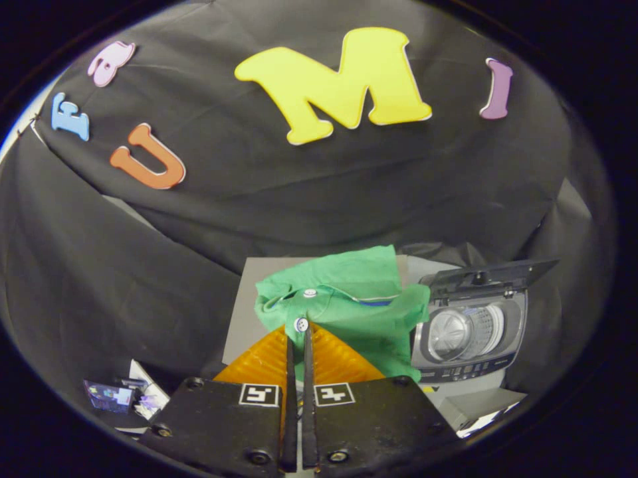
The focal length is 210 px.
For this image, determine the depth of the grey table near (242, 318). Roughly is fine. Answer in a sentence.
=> The distance between the camera and the grey table near (242, 318) comes out to 410 millimetres.
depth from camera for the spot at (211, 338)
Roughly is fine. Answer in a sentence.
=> The range from the camera to the spot at (211, 338) is 1024 millimetres.
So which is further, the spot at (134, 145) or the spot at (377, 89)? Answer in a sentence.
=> Of the spot at (134, 145) and the spot at (377, 89), the more distant from the viewpoint is the spot at (134, 145).
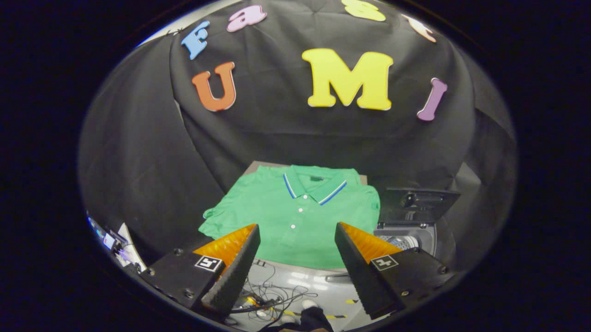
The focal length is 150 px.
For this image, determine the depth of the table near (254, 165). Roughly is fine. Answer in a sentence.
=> The distance between the camera and the table near (254, 165) comes out to 492 millimetres.
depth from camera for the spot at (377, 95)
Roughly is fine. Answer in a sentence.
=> The range from the camera to the spot at (377, 95) is 488 millimetres.
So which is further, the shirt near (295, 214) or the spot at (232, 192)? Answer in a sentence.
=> Of the shirt near (295, 214) and the spot at (232, 192), the more distant from the viewpoint is the spot at (232, 192).
